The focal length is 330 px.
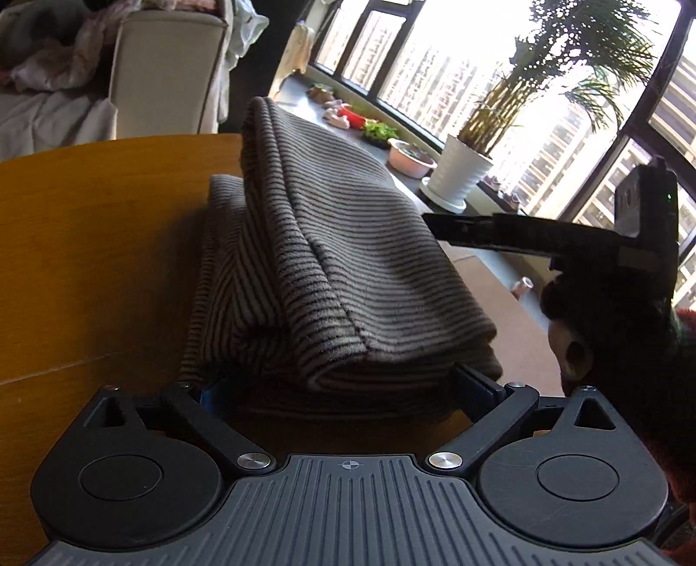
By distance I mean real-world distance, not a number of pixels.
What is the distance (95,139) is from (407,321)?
0.71 metres

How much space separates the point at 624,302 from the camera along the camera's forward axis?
5.47 inches

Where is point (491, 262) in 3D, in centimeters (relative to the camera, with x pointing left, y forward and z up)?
(-77.0, 162.5, 14.0)

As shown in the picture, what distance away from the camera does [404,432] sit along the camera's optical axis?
16.8 cm

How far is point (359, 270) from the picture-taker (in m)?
0.12

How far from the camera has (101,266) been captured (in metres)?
0.16

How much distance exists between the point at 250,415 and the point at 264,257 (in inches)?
2.98

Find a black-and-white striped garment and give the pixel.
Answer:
(348, 270)

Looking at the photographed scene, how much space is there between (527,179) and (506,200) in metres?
0.20

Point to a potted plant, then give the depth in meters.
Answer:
(460, 173), 1.652 meters

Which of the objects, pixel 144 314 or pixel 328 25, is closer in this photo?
pixel 144 314

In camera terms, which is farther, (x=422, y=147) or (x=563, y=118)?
(x=422, y=147)

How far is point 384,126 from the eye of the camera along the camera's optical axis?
7.452 feet

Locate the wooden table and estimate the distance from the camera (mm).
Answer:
(87, 261), 158 mm

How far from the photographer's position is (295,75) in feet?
10.39

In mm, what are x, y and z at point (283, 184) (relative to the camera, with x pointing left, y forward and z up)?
(26, 126, 42)

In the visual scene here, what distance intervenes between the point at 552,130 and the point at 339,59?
242.3cm

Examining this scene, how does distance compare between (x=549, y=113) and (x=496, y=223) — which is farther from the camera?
(x=549, y=113)

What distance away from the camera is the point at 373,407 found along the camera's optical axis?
0.14m

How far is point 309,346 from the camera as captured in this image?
10.3cm
